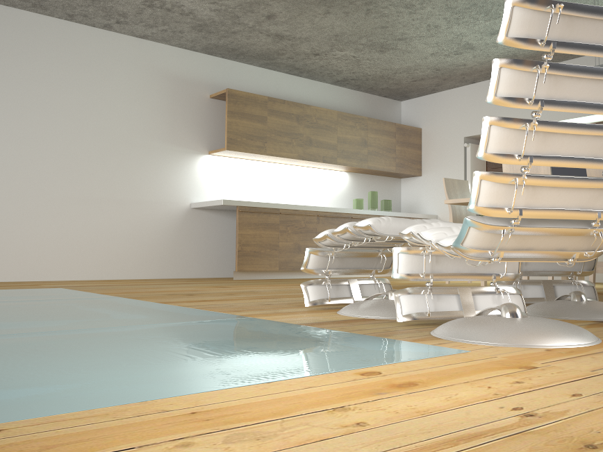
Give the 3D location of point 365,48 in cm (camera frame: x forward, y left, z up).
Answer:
(648, -68, 188)

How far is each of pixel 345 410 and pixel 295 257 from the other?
5.59 m

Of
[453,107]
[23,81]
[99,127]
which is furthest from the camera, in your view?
[453,107]

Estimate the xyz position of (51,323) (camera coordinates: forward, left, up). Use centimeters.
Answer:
(235, 94, -37)

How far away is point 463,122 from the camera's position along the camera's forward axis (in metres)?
7.84

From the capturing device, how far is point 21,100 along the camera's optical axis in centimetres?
559

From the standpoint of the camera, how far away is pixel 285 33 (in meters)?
6.09

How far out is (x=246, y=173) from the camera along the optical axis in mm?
7057

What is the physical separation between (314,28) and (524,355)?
15.9 ft

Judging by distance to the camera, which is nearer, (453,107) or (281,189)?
(281,189)

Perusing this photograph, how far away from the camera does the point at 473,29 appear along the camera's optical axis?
5881 mm

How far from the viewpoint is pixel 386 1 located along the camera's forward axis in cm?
526

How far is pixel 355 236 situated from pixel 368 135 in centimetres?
519

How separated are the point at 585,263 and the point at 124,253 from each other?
4.38 meters

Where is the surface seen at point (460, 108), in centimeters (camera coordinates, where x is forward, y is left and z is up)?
(788, -206, 151)

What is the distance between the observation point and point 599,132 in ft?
5.85

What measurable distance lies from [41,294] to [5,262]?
1.88 m

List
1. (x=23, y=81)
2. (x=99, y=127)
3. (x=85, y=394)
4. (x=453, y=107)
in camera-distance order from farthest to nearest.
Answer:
1. (x=453, y=107)
2. (x=99, y=127)
3. (x=23, y=81)
4. (x=85, y=394)

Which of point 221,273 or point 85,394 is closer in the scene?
point 85,394

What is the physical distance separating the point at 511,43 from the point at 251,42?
5.03m

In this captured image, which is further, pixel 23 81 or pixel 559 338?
pixel 23 81

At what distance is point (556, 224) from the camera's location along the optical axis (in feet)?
6.16

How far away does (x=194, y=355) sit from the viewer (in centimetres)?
163
